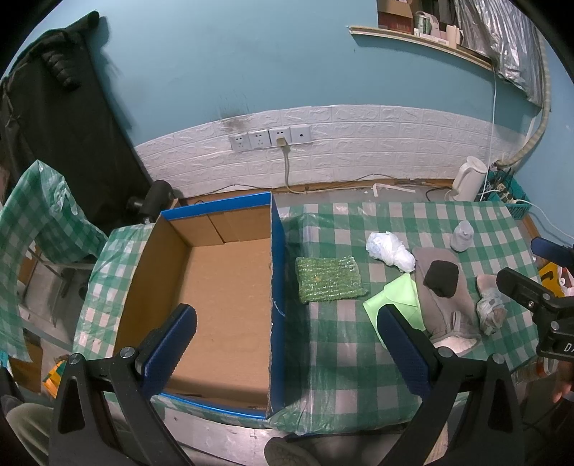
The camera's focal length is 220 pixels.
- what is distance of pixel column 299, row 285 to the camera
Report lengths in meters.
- Around 0.325 m.
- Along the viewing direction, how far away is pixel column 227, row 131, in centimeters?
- Somewhere near 81.4 cm.
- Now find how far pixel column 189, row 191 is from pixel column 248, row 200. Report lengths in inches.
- Looks like 34.5 in.
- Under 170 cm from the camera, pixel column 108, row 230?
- yes
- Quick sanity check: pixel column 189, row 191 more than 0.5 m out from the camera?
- yes
